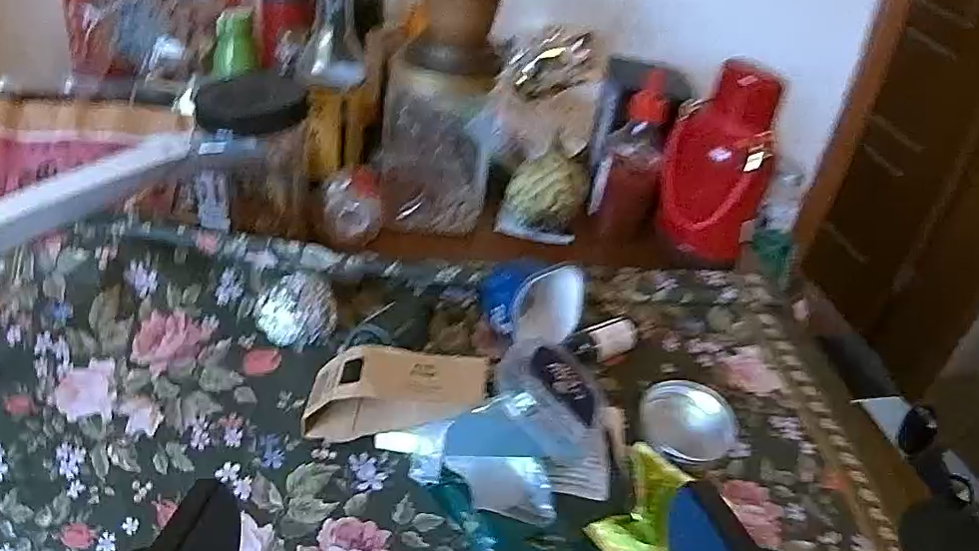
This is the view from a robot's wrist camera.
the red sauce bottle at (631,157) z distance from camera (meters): 0.540
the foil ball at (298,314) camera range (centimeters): 41.8
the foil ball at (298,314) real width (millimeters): 60
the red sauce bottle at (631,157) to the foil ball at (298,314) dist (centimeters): 33.4
